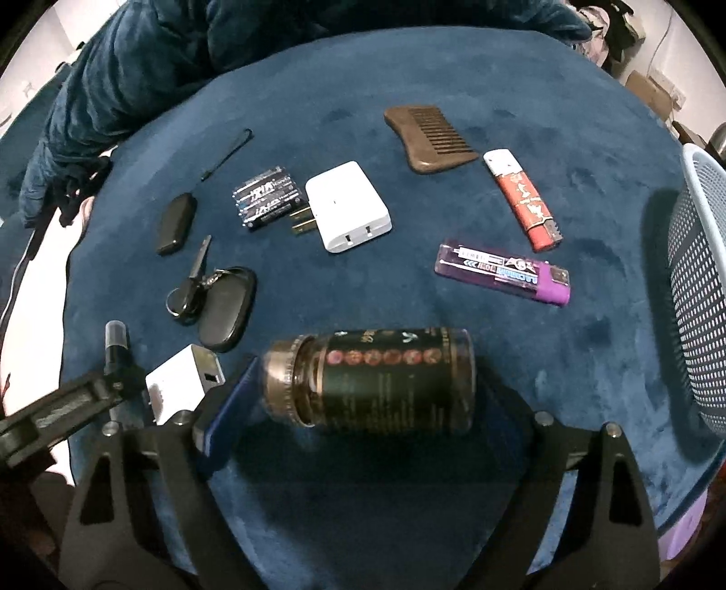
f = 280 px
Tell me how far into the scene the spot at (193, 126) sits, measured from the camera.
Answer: Roughly 30.5 centimetres from the viewpoint.
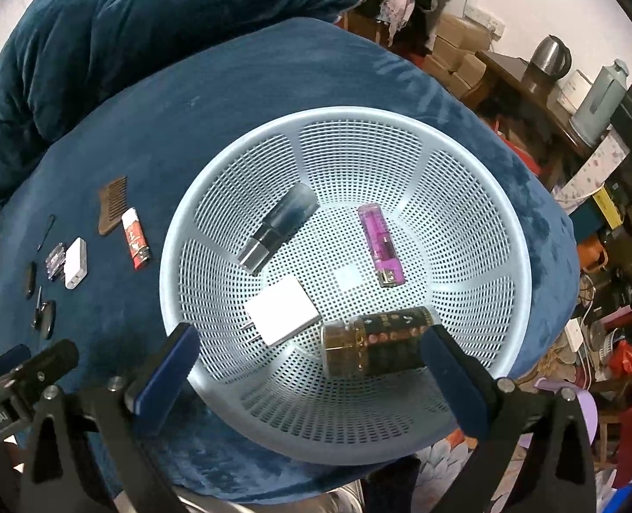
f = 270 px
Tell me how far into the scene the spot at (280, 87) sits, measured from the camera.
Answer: Roughly 35.5 centimetres from the viewpoint.
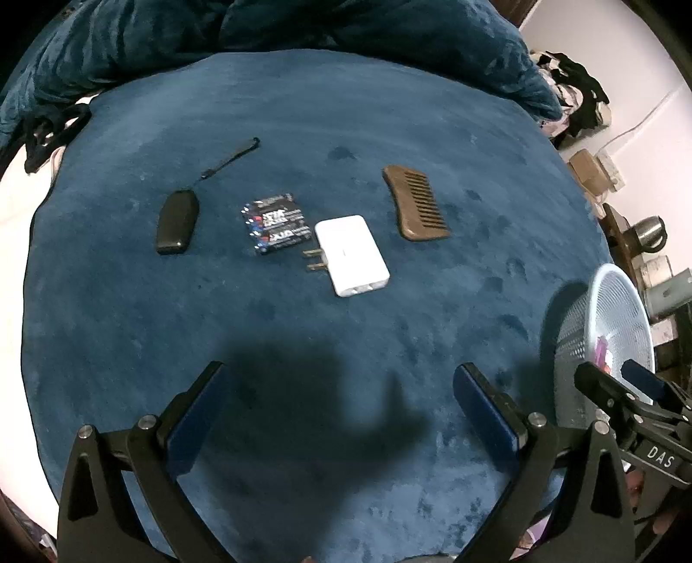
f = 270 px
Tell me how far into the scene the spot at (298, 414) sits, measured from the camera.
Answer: Roughly 16.6 centimetres from the viewpoint.
